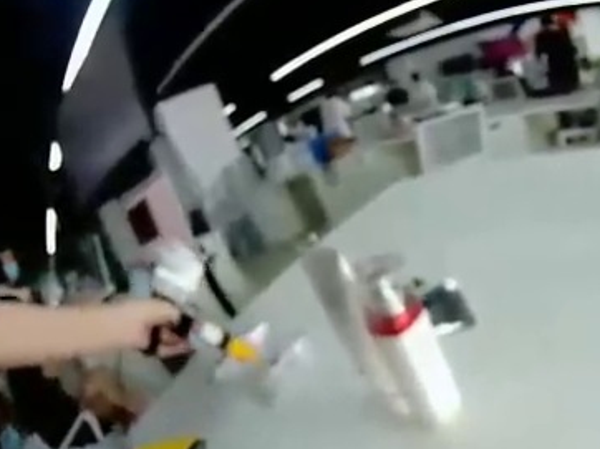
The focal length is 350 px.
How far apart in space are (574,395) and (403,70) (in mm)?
5822

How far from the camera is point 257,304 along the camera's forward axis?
770 millimetres

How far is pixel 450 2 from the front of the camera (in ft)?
13.88

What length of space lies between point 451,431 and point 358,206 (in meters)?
2.80

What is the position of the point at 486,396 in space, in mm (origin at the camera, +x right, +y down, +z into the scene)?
(165, 157, 260)

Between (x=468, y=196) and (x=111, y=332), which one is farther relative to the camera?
(x=468, y=196)

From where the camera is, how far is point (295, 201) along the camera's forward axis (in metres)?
3.82

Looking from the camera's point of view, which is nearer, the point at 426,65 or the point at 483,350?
the point at 483,350

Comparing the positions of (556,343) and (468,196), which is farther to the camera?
(468,196)

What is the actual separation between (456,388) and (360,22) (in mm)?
5427

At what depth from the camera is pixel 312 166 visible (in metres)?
3.23

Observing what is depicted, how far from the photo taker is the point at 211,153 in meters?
4.57

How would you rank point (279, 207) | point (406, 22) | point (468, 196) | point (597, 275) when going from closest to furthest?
point (597, 275) → point (468, 196) → point (279, 207) → point (406, 22)

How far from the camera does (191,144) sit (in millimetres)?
4422

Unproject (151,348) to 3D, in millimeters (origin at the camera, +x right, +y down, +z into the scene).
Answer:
(-214, 154, 434)

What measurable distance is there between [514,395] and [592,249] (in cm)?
27.7

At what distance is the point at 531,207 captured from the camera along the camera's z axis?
0.57 metres

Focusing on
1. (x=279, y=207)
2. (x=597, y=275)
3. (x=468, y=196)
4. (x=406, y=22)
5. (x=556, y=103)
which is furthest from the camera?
(x=406, y=22)

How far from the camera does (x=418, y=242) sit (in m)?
0.66

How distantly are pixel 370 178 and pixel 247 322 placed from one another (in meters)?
2.28

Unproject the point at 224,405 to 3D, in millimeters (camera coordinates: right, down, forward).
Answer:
(-127, 255, 469)

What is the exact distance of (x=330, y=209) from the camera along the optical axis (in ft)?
10.43

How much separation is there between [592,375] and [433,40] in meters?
5.70
